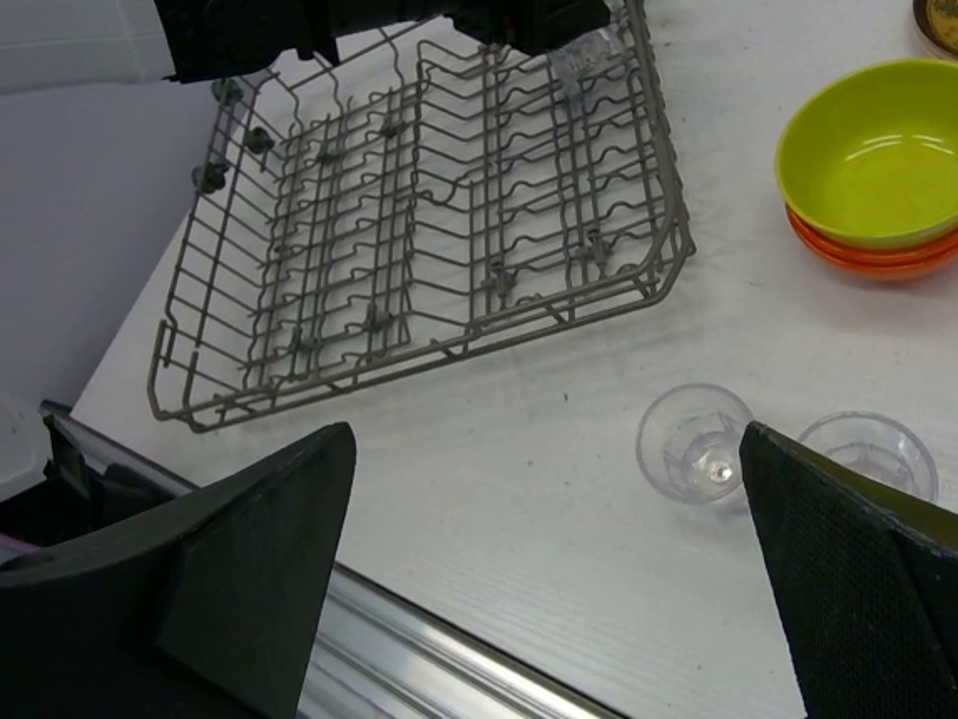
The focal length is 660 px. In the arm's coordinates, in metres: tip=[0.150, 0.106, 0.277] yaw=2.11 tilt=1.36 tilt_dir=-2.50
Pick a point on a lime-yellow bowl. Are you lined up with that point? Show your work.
Lime-yellow bowl: at (896, 152)
Spot straight below the gripper: (759, 556)
Offset right in the image ≈ 0.115 m
Offset up in the image ≈ 0.208 m
Image right, in the arm's axes = (cos(yaw), sin(yaw)) = (cos(2.11), sin(2.11)) = (-0.513, 0.858)
Image up, in the arm's axes = (-sin(yaw), cos(yaw)) = (-0.858, -0.513)
Move = offset right * image right + offset up * image up = 0.115 * (-0.513, 0.858) + 0.208 * (-0.858, -0.513) = (-0.237, -0.008) m
Goal = tip + move = (0.150, 0.106) + (-0.237, -0.008) = (-0.087, 0.098) m
Distance to move = sqrt((-0.237)^2 + (-0.008)^2) = 0.237 m
Lined up (within 0.02 m)? 0.237 >= 0.02, so no
